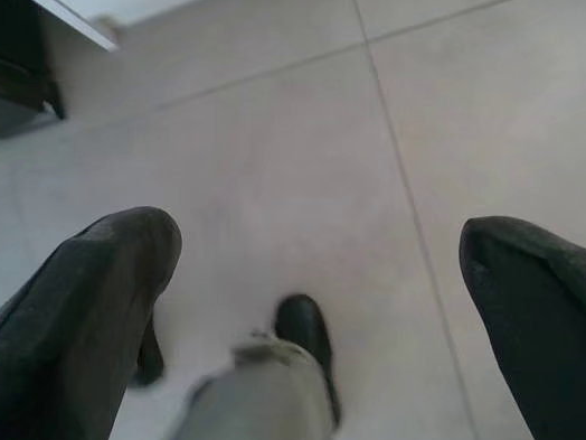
Say the depth of the spot at (529, 394). Tell me briefly.
I'd estimate 82 millimeters.
Tell me the distance from the viewpoint to the spot at (101, 230). Tell me briefly.
Its depth is about 80 millimeters.
How far off is the spot at (405, 167) from whoever took this picture? Tell me briefly.
Around 623 millimeters.
Guess how far the spot at (388, 25) is from the lens. Tell me briefly.
About 622 millimeters.
distance camera the spot at (436, 162)
Tell me briefly.
Looks like 619 millimeters.
Camera distance of the spot at (349, 176)? Tell me briefly.
Around 635 millimeters.
Estimate how far from the lens the spot at (396, 410) is. Tell me briefly.
Its depth is about 628 millimeters.
